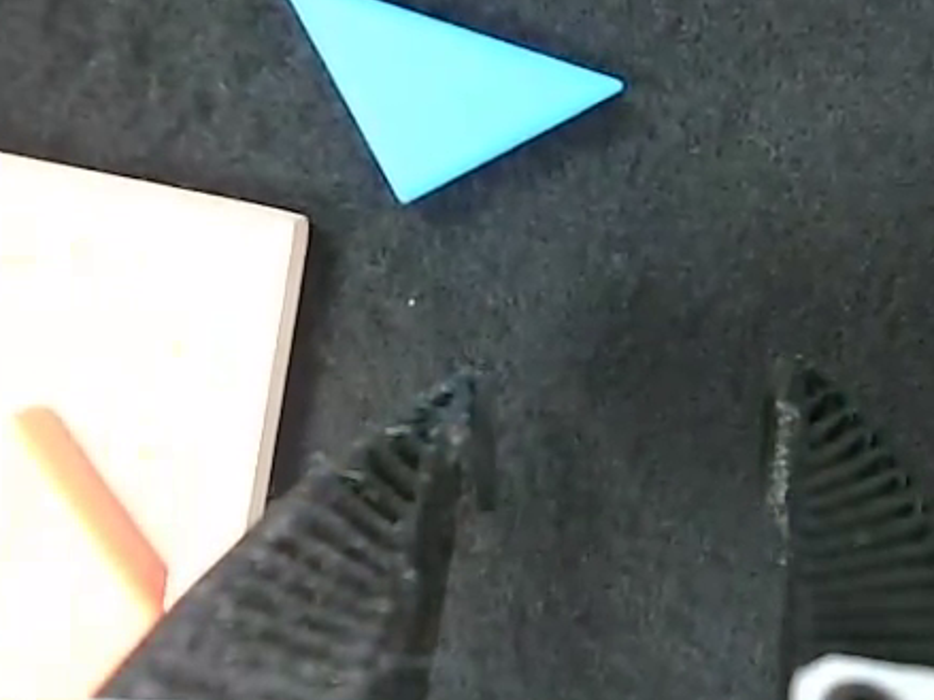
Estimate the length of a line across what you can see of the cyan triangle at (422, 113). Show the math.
Actual size ≈ 2.4 cm
Opposite edges: (396, 194), (452, 25)
Apparent size = √((452 - 396)² + (194 - 25)²) = 178 px
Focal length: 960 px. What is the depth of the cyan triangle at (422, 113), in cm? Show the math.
Distance from the camera = focal length × actual size / apparent size = 960 × 2.4 / 178 = 12.9 cm
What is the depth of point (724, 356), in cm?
14.4
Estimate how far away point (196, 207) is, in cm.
13.4
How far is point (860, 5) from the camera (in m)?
0.138
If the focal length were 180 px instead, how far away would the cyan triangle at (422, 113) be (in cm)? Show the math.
Distance from the camera = focal length × actual size / apparent size = 180 × 2.4 / 178 = 2.4 cm
